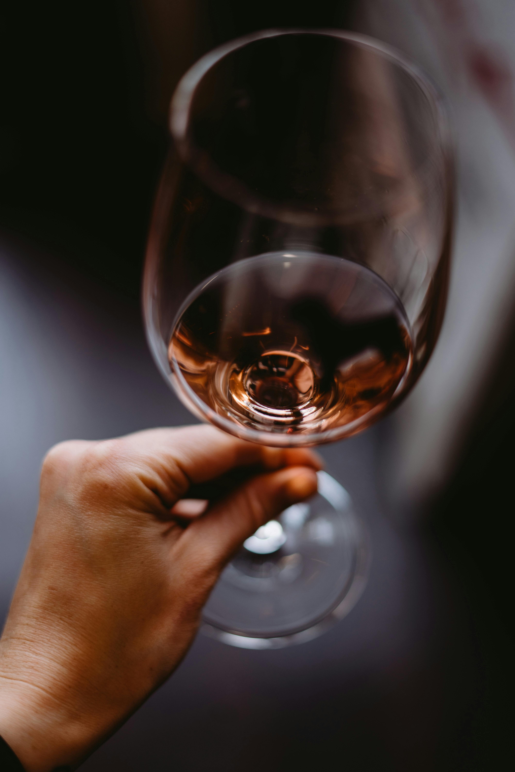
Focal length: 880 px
> Let me know whether the wine glass is farther from the camera than 20 in.
no
> Checking: how far is the spot at (249,605) from my camera right now? A rough figure will do.
13 in
> How long would a straight line from the spot at (326,371) to the wine glass seen at (296,285) be? A rough figure will do.
1 in
> is the spot at (326,371) behind the spot at (449,352) depth-wise
no
> At what distance from the camera does the spot at (161,586) appear? A rough figure will do.
10 in
> What is the direct line distance between the spot at (449,352) and the spot at (249,605)? A rough figure will do.
5 in
